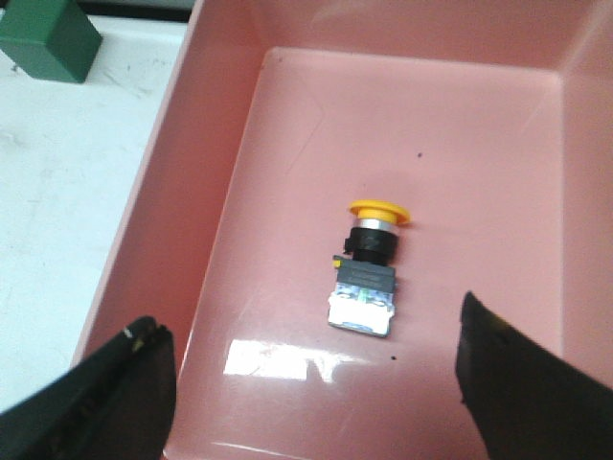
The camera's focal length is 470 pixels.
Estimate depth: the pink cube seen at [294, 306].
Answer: This photo doesn't show any pink cube.
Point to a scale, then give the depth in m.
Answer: This image doesn't seem to have a scale in it.
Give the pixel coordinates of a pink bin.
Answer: [219, 162]
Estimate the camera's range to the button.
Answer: 0.271 m
